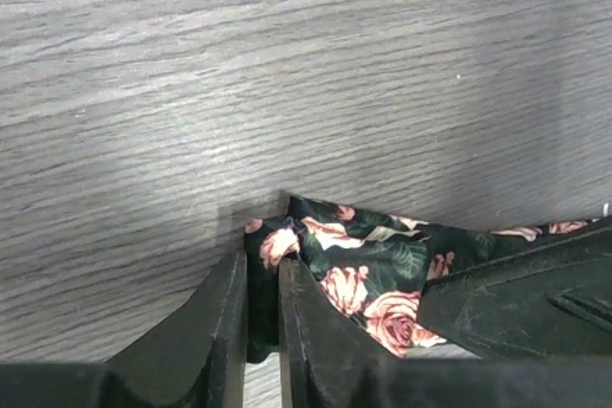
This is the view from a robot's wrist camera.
[request] How far left or right should I steer the arm to line up with the fabric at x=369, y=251 in centimeters? Digits only. Count right as positive.
[reply] 3.0
[request] How far must the jaws travel forward to reach the level of the fabric in centimeters? Digits only.
[reply] 0.9
